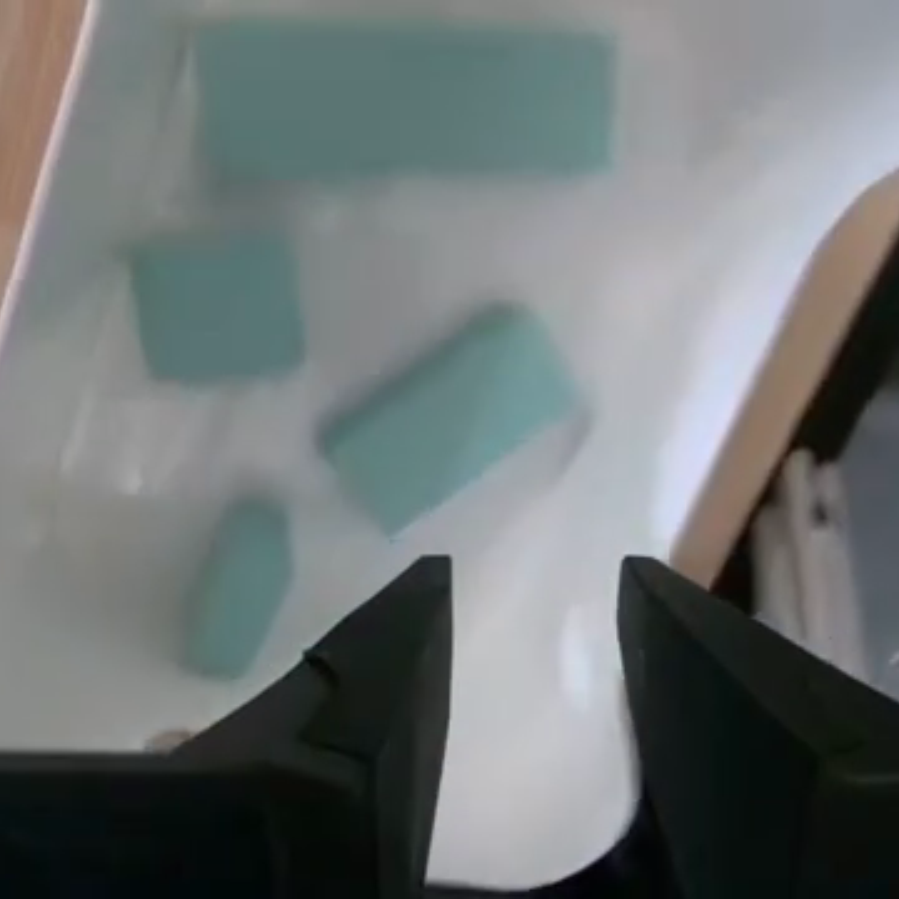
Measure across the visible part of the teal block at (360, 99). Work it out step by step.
Real size ≈ 9.7 cm
Edge pixels: (203, 99), (613, 99)
Size in pixels = 613 - 203 = 410 px
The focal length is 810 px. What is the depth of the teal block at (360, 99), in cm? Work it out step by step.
Depth = focal length × real size / size in pixels = 810 × 9.7 / 410 = 19.2 cm
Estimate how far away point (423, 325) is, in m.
0.206
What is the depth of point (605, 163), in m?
0.205
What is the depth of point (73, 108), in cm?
16.9
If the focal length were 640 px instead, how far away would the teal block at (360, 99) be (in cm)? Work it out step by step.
Depth = focal length × real size / size in pixels = 640 × 9.7 / 410 = 15.1 cm
